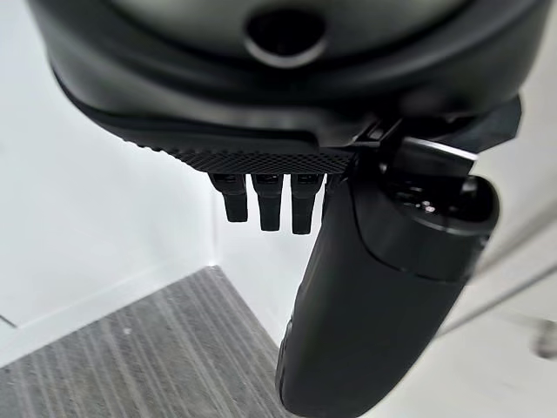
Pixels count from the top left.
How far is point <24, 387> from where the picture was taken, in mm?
around 415 millimetres
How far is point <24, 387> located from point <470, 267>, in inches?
around 25.4 inches
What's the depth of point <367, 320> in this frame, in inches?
around 2.4 inches
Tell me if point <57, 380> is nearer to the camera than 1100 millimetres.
yep
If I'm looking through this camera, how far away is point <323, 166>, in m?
around 0.076 metres
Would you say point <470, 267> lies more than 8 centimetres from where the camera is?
nope
